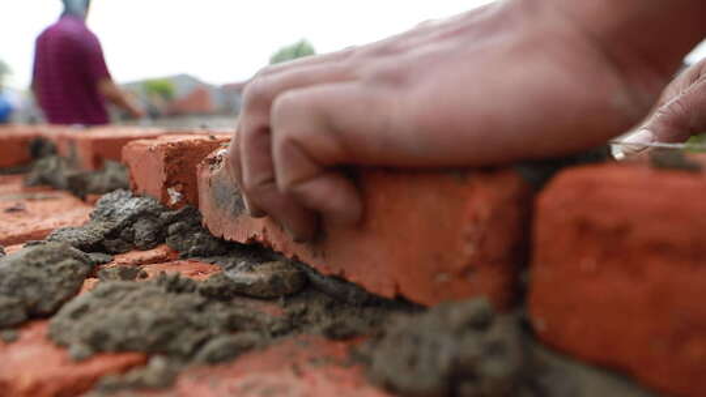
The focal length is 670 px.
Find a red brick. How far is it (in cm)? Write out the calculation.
Location: (403, 231)
Opposite edges: (204, 216), (523, 242)
Apparent span = sqrt((523 - 204)**2 + (242 - 216)**2) = 320 px
Actual span ~ 18.0 cm
Depth = focal length * actual span / apparent span = 670 * 18.0 / 320 = 37.7 cm
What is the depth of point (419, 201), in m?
0.377
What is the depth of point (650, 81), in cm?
36.1
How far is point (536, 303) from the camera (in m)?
0.347
